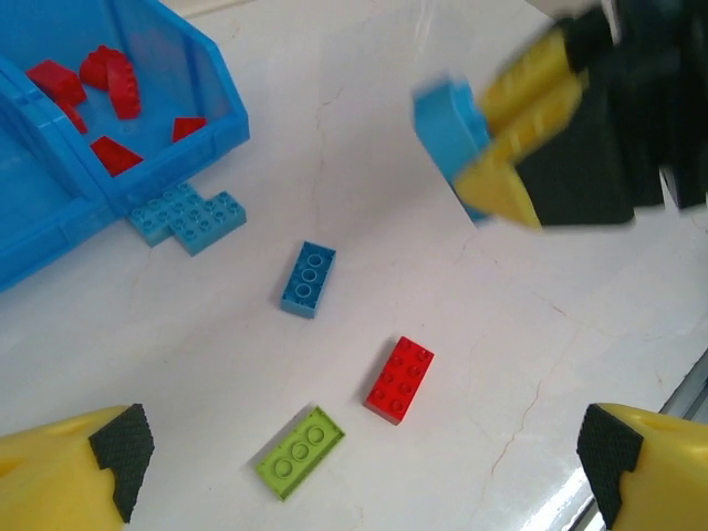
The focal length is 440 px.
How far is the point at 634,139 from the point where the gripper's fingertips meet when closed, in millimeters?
141

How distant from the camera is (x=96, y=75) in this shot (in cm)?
47.8

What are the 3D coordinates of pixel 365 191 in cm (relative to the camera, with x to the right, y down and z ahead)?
(1.2, -7.8, 46.6)

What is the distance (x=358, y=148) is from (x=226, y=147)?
148mm

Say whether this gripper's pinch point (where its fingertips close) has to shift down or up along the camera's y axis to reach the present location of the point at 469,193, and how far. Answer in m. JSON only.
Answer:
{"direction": "up", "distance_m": 0.067}

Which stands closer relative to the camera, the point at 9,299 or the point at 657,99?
the point at 657,99

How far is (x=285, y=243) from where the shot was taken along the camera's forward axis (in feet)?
1.379

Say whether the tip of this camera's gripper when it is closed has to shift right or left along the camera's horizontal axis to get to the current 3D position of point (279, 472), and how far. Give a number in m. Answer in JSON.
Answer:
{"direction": "left", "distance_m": 0.056}

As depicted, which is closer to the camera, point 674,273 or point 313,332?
point 313,332

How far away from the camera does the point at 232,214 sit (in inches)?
16.07

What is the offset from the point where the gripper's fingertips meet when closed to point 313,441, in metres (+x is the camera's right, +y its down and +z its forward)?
(-0.032, 0.097, 0.230)

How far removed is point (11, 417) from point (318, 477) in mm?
229

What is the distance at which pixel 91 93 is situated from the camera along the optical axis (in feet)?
1.582

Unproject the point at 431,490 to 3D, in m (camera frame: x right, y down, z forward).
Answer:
(0.059, 0.171, 0.328)

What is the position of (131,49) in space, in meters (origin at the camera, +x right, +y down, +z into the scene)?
(-0.254, -0.245, 0.489)

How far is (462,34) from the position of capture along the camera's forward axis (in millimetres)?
645

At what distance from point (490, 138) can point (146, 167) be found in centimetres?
30.4

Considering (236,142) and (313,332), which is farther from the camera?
(236,142)

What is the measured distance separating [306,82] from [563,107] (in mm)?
445

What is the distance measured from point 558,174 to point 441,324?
0.825 feet

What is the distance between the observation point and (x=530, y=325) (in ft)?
1.345

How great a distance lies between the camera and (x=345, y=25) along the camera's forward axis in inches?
24.35

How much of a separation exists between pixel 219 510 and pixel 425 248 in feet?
0.938

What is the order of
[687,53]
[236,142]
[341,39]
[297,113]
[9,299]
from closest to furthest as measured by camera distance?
[687,53] < [9,299] < [236,142] < [297,113] < [341,39]

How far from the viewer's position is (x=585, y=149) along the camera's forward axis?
6.05 inches

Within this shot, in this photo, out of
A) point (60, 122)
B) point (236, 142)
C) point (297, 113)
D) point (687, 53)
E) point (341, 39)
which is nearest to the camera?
point (687, 53)

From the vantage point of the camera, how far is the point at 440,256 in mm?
436
